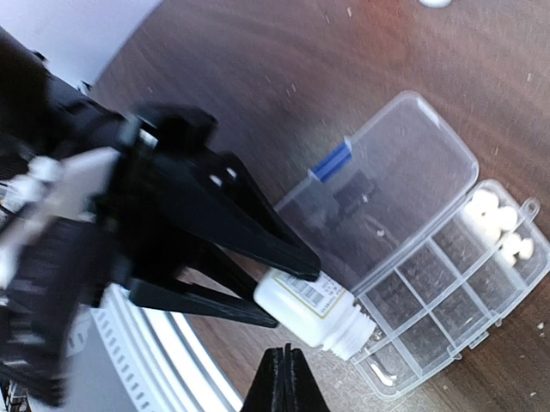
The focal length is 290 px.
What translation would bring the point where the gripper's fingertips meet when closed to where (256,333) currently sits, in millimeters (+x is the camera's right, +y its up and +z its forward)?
(-17, -37, 99)

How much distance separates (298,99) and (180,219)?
15.0 centimetres

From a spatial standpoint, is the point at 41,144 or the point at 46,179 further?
the point at 41,144

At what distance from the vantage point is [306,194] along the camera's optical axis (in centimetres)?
19.7

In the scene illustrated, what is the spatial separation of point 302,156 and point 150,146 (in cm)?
12.2

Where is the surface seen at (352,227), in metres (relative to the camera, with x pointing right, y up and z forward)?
(0.046, -0.014, 0.178)

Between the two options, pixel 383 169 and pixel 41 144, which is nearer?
pixel 41 144

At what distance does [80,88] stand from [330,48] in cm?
49.5

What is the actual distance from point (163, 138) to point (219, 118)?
15.0 centimetres

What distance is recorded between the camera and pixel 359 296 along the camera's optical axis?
166mm

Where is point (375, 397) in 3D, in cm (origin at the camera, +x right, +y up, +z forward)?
(6.0, -12.0, 14.6)

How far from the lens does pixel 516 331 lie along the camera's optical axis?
4.68 inches

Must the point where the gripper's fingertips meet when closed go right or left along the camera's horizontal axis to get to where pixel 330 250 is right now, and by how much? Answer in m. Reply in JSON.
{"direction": "right", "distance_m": 0.031}

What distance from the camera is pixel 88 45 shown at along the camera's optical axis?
0.401 metres

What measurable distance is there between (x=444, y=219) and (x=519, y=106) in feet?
0.328

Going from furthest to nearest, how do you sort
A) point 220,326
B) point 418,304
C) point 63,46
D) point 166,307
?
point 63,46
point 220,326
point 418,304
point 166,307

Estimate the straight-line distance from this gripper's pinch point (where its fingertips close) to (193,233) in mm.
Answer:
59

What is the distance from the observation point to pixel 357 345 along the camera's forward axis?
0.118 meters

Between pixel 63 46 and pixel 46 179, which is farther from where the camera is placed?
pixel 63 46

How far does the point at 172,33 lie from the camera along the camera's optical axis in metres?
0.335

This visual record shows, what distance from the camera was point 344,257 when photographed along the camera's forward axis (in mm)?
176

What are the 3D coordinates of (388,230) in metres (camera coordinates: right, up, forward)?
(0.066, -0.016, 0.168)

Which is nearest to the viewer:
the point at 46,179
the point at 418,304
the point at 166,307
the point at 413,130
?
the point at 46,179

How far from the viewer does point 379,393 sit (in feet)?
0.477

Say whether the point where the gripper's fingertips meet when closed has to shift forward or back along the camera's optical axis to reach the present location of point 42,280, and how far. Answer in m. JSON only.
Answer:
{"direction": "back", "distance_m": 0.041}

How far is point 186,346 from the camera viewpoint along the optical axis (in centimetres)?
21.3

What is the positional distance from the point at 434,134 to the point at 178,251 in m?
0.170
